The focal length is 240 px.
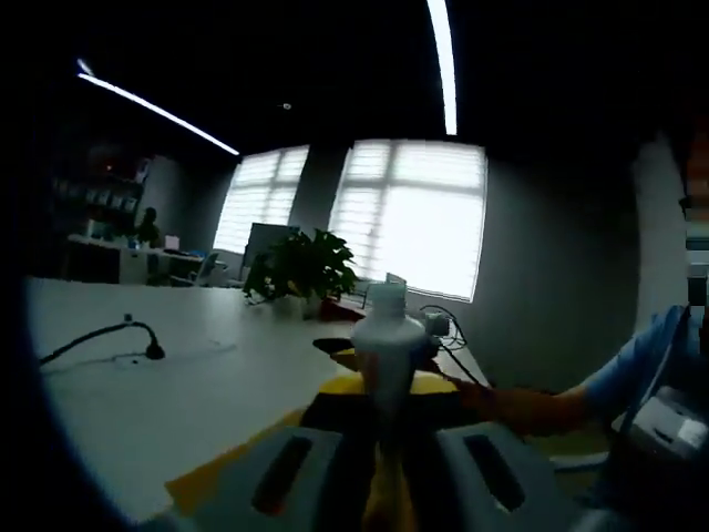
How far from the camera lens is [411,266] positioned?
8.134 ft

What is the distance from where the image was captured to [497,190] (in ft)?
7.218

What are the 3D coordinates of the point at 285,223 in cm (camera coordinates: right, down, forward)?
(-127.7, -66.5, 291.7)

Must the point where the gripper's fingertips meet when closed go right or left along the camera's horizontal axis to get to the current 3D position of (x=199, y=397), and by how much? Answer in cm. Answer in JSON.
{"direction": "left", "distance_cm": 24.7}

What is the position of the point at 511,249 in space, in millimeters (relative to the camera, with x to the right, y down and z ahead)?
(1347, -233, 2120)

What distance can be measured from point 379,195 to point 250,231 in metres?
1.760

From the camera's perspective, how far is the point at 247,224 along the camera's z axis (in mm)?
3116

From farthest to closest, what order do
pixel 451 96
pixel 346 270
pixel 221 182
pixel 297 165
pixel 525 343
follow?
pixel 221 182 > pixel 297 165 > pixel 525 343 > pixel 451 96 > pixel 346 270

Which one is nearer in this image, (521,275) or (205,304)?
(205,304)

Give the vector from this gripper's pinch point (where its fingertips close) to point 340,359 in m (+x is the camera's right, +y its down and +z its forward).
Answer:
(-0.044, 0.051, 0.134)

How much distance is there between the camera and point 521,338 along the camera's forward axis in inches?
79.42

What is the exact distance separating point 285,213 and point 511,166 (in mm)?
2924

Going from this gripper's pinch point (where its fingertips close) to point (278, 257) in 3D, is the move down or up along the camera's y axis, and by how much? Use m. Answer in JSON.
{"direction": "up", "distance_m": 0.111}

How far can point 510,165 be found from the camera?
2.164 meters

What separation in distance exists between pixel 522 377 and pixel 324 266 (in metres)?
2.326

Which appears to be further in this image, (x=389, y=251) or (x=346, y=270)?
(x=389, y=251)

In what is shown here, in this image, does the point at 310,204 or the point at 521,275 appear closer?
the point at 521,275

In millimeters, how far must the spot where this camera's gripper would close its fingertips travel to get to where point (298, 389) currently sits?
298

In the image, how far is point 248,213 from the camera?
313.3cm

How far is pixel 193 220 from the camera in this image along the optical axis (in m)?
3.515

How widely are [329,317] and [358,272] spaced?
163.0 cm

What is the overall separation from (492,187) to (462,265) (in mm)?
933

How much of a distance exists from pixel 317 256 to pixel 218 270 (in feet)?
7.117

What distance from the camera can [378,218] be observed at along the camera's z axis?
2599mm

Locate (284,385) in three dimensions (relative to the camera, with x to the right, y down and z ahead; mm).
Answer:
(-165, 193, 343)

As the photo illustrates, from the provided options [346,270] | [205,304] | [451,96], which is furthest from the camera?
[451,96]

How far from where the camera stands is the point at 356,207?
105.51 inches
